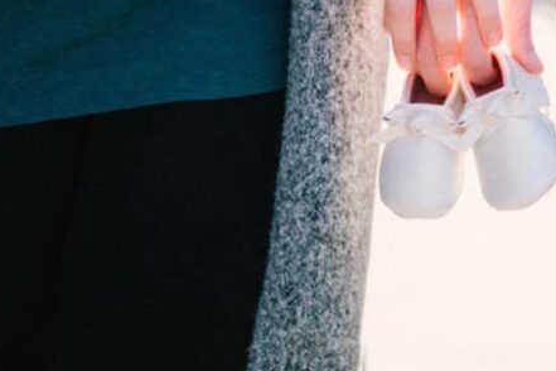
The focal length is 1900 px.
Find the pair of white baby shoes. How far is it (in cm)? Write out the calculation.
Position in the image: (462, 130)
Edges: (381, 167), (550, 121)
Apparent span = sqrt((550 - 381)^2 + (167 - 121)^2) = 175 px
Real span ≈ 11.4 cm
Distance = focal length * real span / apparent span = 1900 * 11.4 / 175 = 123.8 cm
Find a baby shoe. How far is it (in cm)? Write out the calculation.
Position in the image: (511, 135)
Edges: (498, 49), (522, 207)
Apparent span = sqrt((522 - 498)^2 + (207 - 49)^2) = 160 px
Real span ≈ 10.4 cm
Distance = focal length * real span / apparent span = 1900 * 10.4 / 160 = 123.5 cm
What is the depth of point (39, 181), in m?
1.276
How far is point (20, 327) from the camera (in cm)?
129.9
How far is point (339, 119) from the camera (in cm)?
133.0
